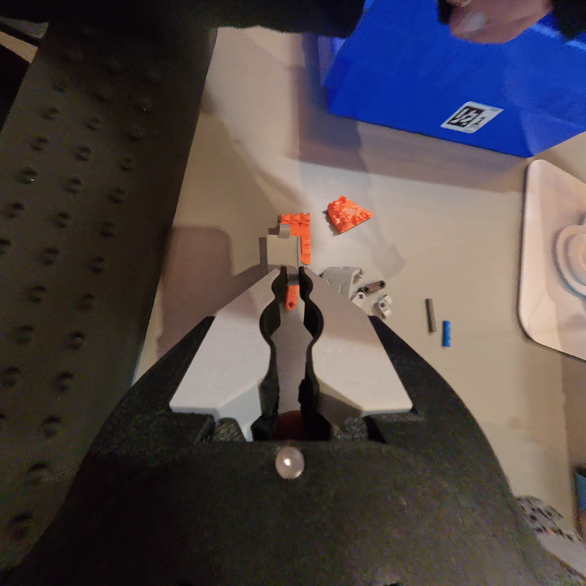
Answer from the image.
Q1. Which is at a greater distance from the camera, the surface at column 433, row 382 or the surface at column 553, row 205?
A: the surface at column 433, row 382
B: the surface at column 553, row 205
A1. B

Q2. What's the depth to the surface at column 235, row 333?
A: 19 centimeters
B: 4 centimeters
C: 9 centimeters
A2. C

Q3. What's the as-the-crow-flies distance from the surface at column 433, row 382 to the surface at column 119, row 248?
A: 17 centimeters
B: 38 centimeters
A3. A

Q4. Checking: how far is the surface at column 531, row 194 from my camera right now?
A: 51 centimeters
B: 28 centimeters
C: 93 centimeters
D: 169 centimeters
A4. B

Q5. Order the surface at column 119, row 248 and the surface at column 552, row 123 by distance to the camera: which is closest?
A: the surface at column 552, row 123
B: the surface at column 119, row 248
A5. B

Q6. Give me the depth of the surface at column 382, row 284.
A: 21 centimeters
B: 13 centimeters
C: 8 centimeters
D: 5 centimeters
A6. A

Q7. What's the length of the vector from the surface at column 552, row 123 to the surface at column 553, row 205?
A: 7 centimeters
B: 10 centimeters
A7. B

